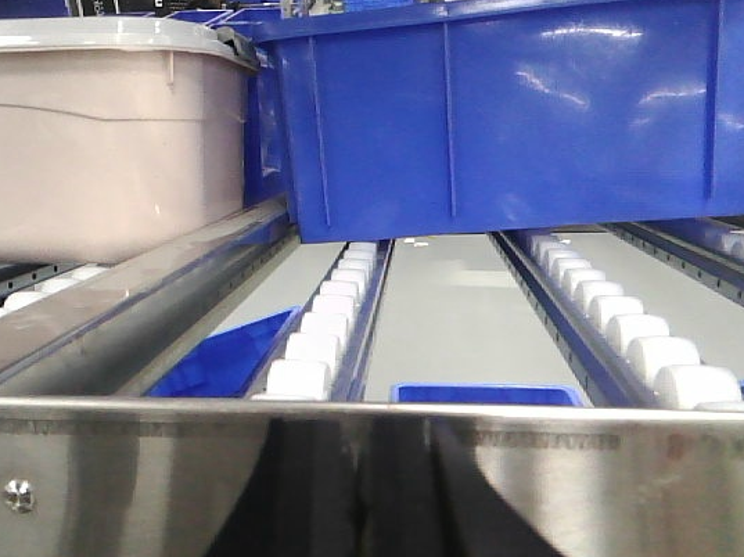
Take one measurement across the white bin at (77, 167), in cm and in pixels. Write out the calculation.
Physical size: about 15.0 cm
Edge pixels: (77, 18), (77, 259)
Size in pixels = 259 - 18 = 241 px
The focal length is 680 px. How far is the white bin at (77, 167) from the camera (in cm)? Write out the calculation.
Depth = focal length * physical size / size in pixels = 680 * 15.0 / 241 = 42.3 cm
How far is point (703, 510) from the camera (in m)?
0.150
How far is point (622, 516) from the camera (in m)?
0.151
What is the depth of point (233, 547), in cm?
8.0
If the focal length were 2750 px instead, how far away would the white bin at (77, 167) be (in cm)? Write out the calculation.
Depth = focal length * physical size / size in pixels = 2750 * 15.0 / 241 = 171.2 cm
